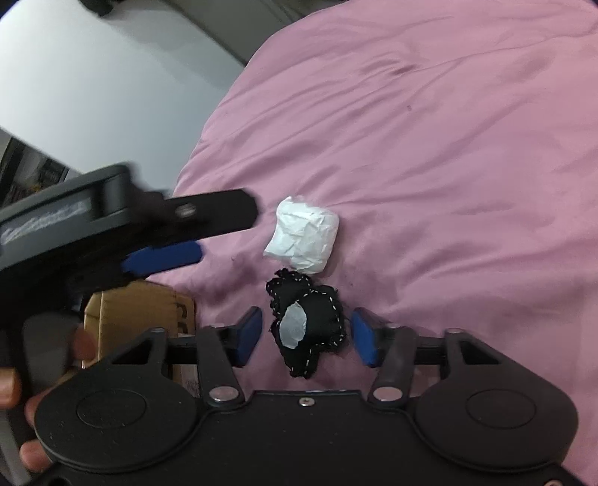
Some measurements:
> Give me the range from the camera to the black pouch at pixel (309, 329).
15.3 cm
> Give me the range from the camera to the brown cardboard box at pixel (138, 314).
20.5 cm
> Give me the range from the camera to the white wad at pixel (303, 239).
16.1 cm
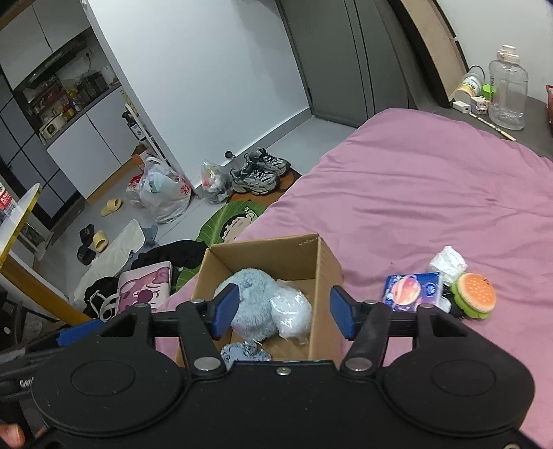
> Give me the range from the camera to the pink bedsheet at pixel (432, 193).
37.3 cm
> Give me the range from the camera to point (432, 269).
28.6 cm
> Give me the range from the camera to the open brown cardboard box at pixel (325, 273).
26.4 cm
